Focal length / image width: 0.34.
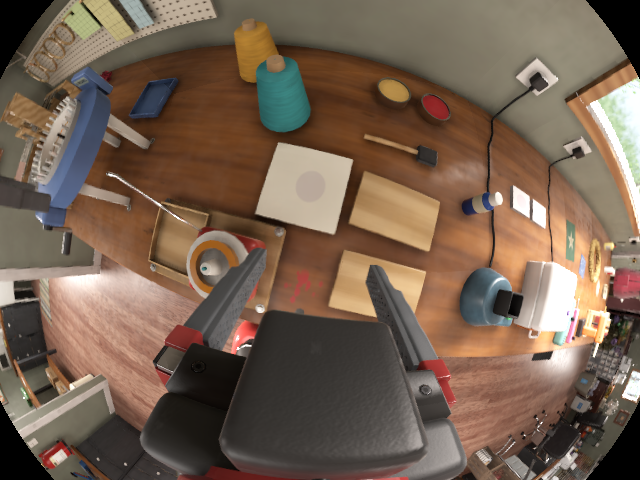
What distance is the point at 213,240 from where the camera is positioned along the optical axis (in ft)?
0.84

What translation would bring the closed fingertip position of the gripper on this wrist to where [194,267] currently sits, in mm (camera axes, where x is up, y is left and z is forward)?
(-16, 167, 88)

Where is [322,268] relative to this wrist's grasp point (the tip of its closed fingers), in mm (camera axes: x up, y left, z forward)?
(-28, -6, 196)

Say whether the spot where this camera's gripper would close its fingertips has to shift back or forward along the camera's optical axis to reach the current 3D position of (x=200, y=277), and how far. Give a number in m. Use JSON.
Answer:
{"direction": "forward", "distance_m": 0.092}

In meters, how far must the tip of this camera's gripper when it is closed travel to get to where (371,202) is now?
0.23

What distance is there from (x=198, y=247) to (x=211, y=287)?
56 millimetres

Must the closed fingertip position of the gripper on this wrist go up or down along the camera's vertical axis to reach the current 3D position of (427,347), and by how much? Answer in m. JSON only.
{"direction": "down", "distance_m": 0.028}

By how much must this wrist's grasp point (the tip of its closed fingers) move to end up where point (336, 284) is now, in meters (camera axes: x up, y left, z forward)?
(-0.053, -0.029, 0.183)

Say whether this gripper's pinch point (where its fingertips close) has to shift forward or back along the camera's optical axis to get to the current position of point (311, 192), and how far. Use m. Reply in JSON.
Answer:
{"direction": "forward", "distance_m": 0.189}

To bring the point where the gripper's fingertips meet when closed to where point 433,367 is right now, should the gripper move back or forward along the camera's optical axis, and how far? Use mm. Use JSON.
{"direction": "back", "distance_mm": 100}

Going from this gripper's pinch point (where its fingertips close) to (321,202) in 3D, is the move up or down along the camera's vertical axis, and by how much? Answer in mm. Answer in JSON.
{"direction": "up", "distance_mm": 83}

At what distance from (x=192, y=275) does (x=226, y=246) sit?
6.6 cm

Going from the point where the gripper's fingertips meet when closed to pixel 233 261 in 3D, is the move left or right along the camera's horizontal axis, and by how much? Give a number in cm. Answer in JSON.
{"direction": "left", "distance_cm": 10.7}

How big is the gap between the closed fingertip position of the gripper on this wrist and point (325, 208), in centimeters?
20.3

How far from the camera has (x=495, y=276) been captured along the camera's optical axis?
12.63 inches

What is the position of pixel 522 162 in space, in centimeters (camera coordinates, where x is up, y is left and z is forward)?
(22.0, -57.5, 39.1)

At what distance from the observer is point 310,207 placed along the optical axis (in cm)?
35.6

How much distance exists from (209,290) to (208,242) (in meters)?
0.06

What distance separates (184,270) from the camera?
34.2 cm

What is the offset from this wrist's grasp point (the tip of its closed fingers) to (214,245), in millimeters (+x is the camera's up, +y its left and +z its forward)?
(14, 135, 90)
